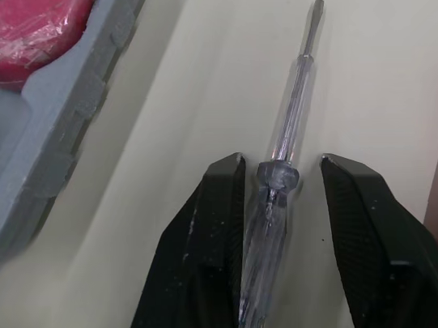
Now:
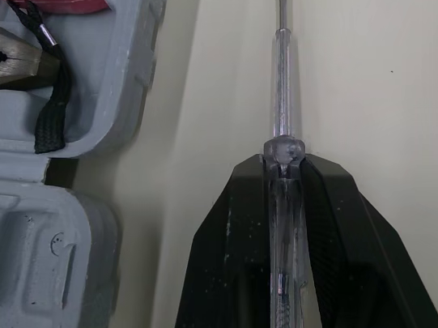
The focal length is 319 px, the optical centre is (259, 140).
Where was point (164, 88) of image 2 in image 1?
[73, 204]
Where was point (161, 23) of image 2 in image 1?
[90, 125]
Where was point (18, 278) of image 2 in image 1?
out of view
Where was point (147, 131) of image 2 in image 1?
[38, 253]
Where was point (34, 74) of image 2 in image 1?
out of view
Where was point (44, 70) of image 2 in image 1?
out of view
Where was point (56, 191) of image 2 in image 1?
out of view
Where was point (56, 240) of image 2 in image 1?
out of view
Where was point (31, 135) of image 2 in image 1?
out of view
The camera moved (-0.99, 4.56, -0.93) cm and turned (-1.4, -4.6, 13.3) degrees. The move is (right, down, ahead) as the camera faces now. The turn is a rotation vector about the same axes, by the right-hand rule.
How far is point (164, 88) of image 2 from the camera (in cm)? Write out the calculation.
Match in image 1: (73, 204)
Lens distortion: small
With the camera's turn undone = (73, 204) rotated by (1.4, 4.6, -13.3) degrees = (124, 230)
Parallax in y = 230 - 88 = 142 px
Pixels from centre = 230 - 140 = 90 px
Depth = (focal length * move down - pixels from centre * move ahead) / parallax = (319 * 4.56 - 90 * (-0.93)) / 142 = (1454.64 - (-83.7)) / 142 = 1538.34 / 142 = 10.8 cm
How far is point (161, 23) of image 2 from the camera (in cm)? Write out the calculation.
Match in image 1: (90, 125)
Lens distortion: small
With the camera's turn undone = (90, 125) rotated by (1.4, 4.6, -13.3) degrees = (121, 153)
Parallax in y = 153 - 23 = 130 px
Pixels from centre = 153 - 140 = 13 px
Depth = (focal length * move down - pixels from centre * move ahead) / parallax = (319 * 4.56 - 13 * (-0.93)) / 130 = (1454.64 - (-12.09)) / 130 = 1466.73 / 130 = 11.3 cm
